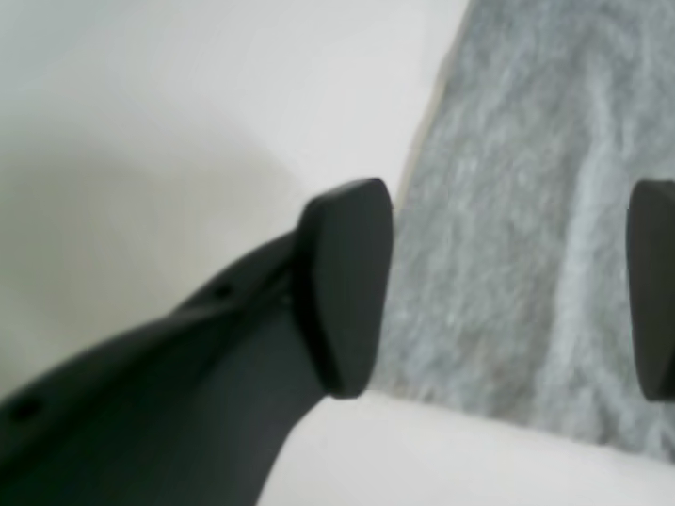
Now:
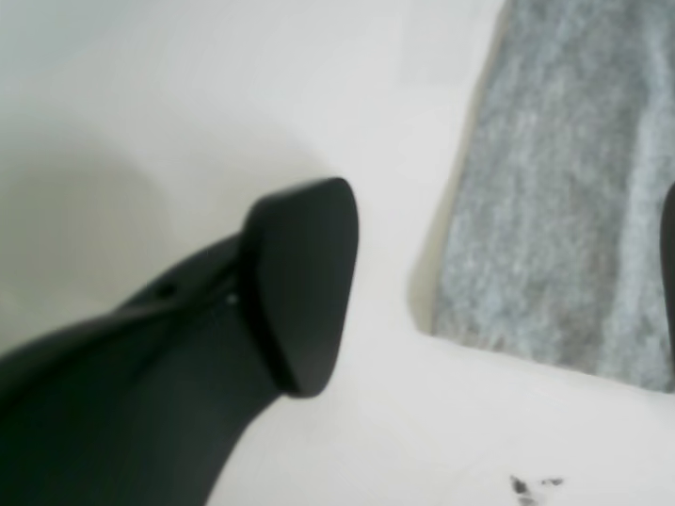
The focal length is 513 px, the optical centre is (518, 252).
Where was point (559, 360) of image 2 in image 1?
[491, 412]
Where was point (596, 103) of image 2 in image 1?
[537, 151]
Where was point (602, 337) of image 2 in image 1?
[535, 390]
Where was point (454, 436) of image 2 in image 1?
[380, 493]
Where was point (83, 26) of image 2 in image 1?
[18, 67]
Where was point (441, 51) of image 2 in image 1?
[385, 97]
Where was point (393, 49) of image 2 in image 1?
[336, 94]
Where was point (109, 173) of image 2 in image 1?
[35, 219]
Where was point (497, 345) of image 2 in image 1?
[427, 397]
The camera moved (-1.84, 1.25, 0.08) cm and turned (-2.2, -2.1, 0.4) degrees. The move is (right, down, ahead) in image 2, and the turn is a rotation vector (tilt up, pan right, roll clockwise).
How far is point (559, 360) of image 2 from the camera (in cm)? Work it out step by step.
Match in image 1: (491, 412)
Lens distortion: small
Without the rotation = (491, 412) rotated by (2.2, 2.1, -0.4) degrees = (511, 391)
Disparity in x = 511 - 559 = -48 px
Pixels from centre = 511 - 518 = -7 px
Depth = (focal length * move right - pixels from centre * move ahead) / disparity = (513 * (-1.84) - (-7) * 0.08) / (-48) = (-943.92 - (-0.56)) / (-48) = -943.36 / (-48) = 19.7 cm
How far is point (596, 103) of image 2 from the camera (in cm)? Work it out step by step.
Match in image 1: (537, 151)
Lens distortion: small
Without the rotation = (537, 151) rotated by (2.2, 2.1, -0.4) degrees = (555, 130)
Disparity in x = 555 - 596 = -41 px
Pixels from centre = 555 - 518 = 37 px
Depth = (focal length * move right - pixels from centre * move ahead) / disparity = (513 * (-1.84) - 37 * 0.08) / (-41) = (-943.92 - 2.96) / (-41) = -946.88 / (-41) = 23.1 cm
